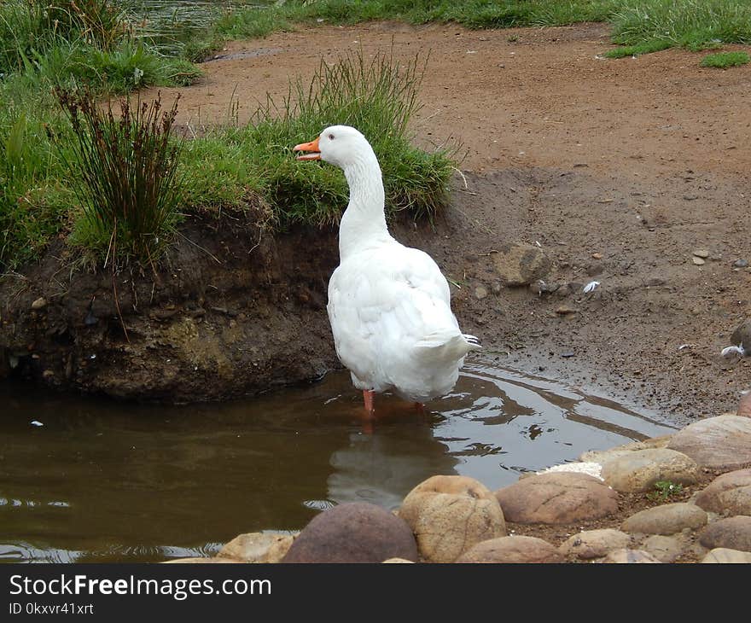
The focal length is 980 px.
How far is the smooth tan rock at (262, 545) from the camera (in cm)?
368.2
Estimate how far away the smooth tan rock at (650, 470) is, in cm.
383.8
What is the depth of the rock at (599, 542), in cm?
326.8
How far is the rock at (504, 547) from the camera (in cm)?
322.3
